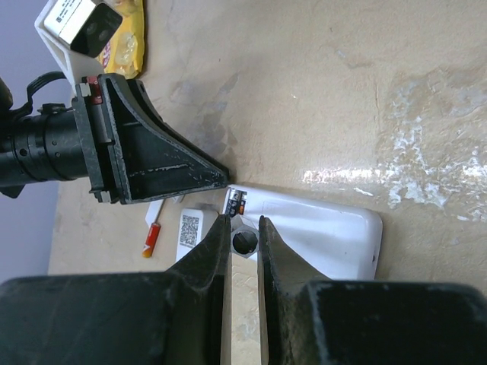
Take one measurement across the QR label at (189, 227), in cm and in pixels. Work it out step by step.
Actual size ≈ 2.7 cm
Edges: (187, 246), (191, 217)
Size in pixels = sqrt((191 - 187)^2 + (246 - 217)^2) = 29 px
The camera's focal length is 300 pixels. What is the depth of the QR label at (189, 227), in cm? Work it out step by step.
Depth = focal length * actual size / size in pixels = 300 * 2.7 / 29 = 27.9 cm
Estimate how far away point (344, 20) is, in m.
0.21
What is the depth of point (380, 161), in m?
0.18
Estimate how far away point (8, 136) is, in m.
0.23
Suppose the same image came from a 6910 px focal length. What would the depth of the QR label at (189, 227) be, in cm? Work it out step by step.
Depth = focal length * actual size / size in pixels = 6910 * 2.7 / 29 = 643.3 cm
